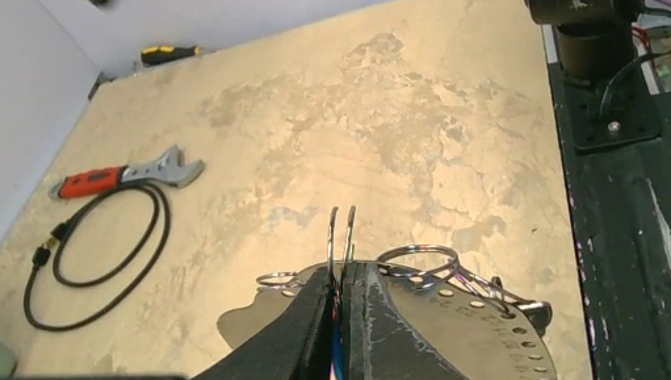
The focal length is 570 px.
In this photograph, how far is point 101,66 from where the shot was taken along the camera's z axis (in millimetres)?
1023

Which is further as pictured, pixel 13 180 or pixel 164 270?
pixel 13 180

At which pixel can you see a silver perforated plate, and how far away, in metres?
[495,326], 0.182 metres

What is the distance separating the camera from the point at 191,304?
55.4cm

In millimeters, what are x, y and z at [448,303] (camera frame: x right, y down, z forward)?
(36, 35, 175)

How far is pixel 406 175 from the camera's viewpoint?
0.542 m

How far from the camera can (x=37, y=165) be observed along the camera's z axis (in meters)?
0.880

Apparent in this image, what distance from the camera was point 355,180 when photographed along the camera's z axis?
0.566 meters

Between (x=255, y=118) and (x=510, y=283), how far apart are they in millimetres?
401

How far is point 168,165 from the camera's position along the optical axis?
0.705 meters

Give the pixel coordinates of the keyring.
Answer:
[418,250]

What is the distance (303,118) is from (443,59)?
17.5 centimetres

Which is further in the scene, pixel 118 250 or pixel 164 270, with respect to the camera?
pixel 118 250

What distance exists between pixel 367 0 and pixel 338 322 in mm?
768

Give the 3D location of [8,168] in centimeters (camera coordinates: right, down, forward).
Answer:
(-46.5, -3.0, 83.8)

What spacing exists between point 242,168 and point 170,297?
16.6cm

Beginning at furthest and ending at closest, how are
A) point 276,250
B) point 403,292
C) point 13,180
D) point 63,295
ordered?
point 13,180
point 63,295
point 276,250
point 403,292

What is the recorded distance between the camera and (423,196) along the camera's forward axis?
516mm

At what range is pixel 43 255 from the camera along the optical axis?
0.704 m
